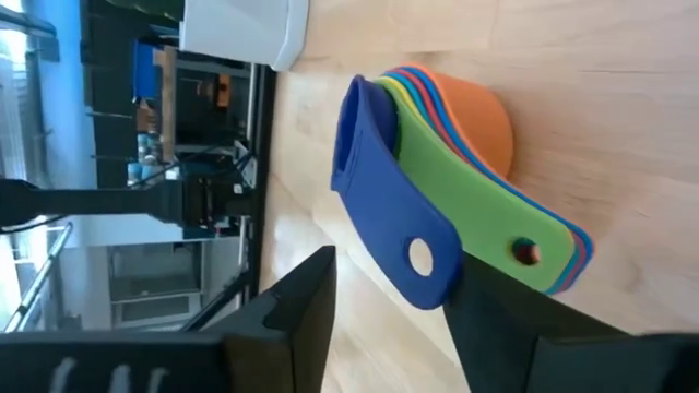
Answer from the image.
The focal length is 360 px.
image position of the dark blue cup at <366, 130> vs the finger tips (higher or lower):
higher
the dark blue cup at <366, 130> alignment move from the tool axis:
left by 5 millimeters, up by 35 millimeters
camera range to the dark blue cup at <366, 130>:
125 millimeters
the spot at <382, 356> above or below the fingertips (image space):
below
